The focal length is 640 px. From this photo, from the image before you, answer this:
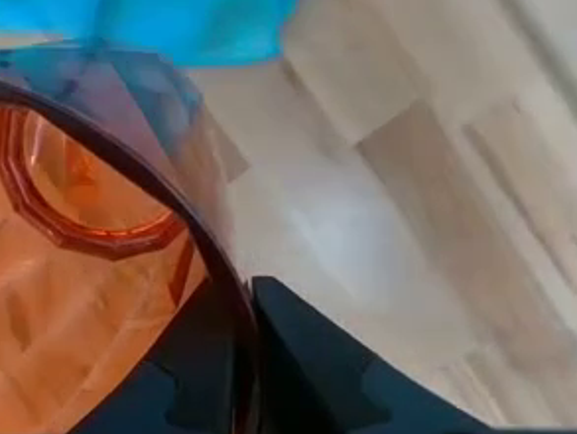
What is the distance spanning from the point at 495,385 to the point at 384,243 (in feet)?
0.30

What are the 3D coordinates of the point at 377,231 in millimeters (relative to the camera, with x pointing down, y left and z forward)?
(7, -41, 318)

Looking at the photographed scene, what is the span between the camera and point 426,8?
290mm

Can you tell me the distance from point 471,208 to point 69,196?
0.21 m

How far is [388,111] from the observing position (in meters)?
0.30

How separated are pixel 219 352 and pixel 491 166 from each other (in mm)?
255

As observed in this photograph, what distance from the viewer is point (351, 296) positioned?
327 millimetres

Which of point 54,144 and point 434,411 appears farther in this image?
point 54,144

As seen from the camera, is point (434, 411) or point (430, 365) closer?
point (434, 411)

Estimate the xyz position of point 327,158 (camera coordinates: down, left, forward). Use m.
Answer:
(-0.028, -0.017, 0.308)

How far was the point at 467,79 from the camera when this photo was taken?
298 mm

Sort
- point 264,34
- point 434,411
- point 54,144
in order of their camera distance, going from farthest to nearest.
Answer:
1. point 264,34
2. point 54,144
3. point 434,411

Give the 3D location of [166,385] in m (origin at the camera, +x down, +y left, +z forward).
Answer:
(0.018, 0.013, 0.067)

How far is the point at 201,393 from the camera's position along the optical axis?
66 mm

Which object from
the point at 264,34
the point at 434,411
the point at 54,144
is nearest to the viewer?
the point at 434,411

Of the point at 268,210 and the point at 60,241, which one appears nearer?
the point at 60,241

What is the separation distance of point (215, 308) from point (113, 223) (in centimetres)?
6.8

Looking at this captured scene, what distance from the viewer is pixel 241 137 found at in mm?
306

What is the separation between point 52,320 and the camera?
0.458ft

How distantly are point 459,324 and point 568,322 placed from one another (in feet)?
0.16

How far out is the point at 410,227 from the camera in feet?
1.04

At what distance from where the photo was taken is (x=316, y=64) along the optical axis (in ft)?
0.97

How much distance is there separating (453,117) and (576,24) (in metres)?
0.06
